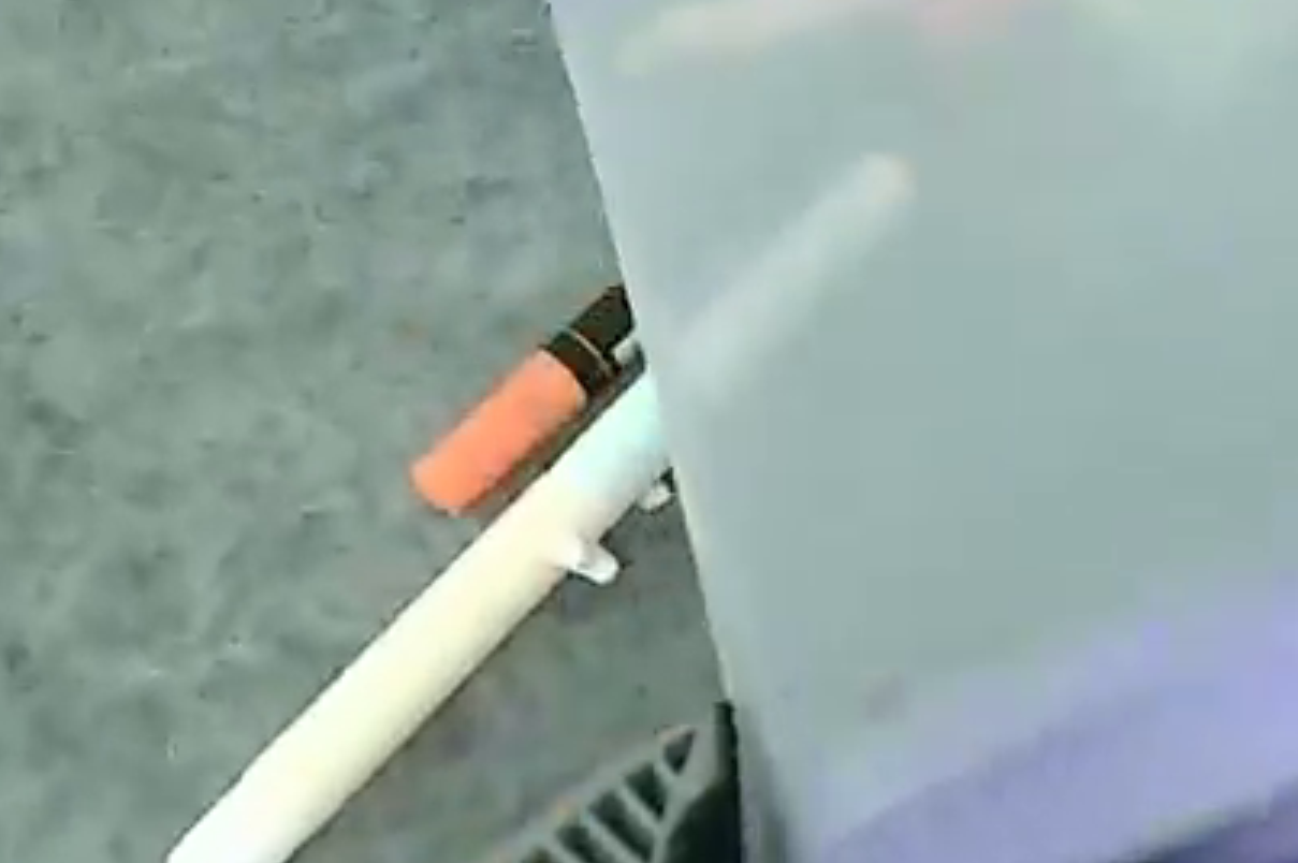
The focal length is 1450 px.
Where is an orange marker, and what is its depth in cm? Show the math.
Location: (578, 365)
Edges: (427, 502), (630, 313)
Size in pixels = √((630 − 427)² + (502 − 313)²) = 277 px
Actual size ≈ 3.5 cm
Distance from the camera = focal length × actual size ÷ size in pixels = 1450 × 3.5 ÷ 277 = 18.3 cm
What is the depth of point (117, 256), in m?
0.190
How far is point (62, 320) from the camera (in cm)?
18.7
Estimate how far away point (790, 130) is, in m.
0.181
